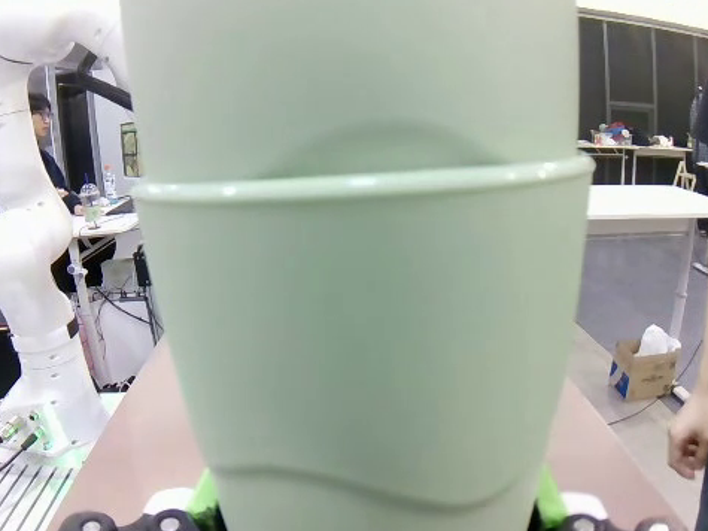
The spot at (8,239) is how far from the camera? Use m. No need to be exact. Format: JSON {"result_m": 0.63}
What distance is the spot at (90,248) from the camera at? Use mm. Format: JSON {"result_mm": 2360}
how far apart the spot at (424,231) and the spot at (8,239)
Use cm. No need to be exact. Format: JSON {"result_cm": 75}
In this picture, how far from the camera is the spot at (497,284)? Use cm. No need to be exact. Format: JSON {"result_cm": 7}
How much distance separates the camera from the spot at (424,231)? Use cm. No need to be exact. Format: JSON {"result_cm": 6}
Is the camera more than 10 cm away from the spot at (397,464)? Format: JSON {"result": false}
